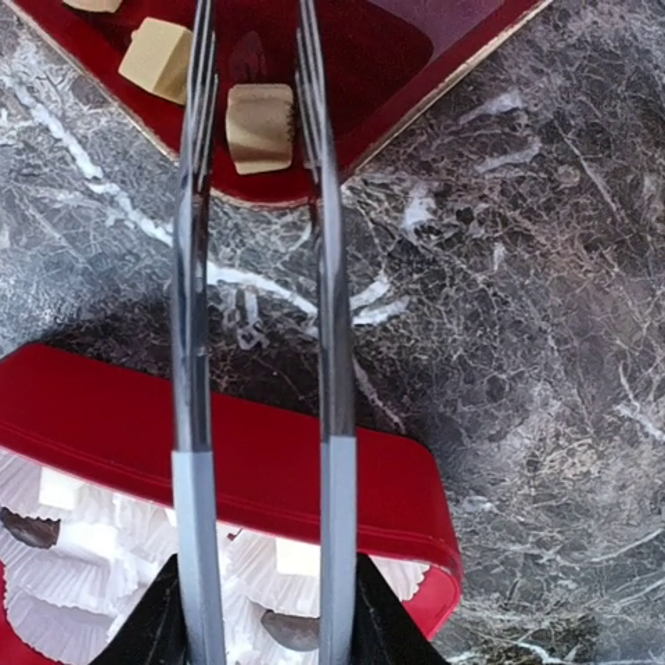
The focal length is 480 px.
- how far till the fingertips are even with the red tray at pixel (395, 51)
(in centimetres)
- 8.3 centimetres
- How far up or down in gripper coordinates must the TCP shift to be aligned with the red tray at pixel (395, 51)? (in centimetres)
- 11.1 centimetres up
